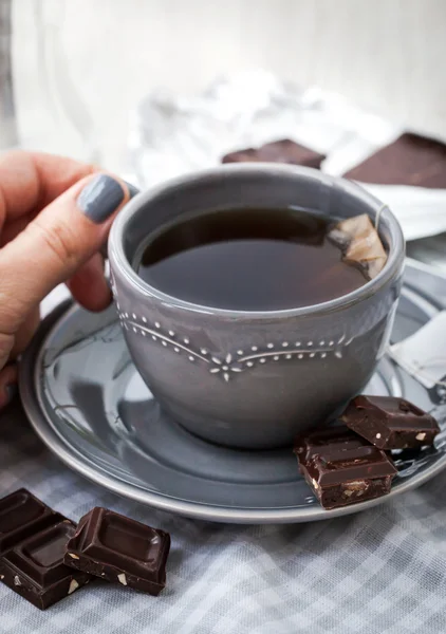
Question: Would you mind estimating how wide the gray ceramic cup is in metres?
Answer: 0.093 m

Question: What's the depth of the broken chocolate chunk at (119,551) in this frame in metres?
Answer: The broken chocolate chunk at (119,551) sits about 0.356 m away.

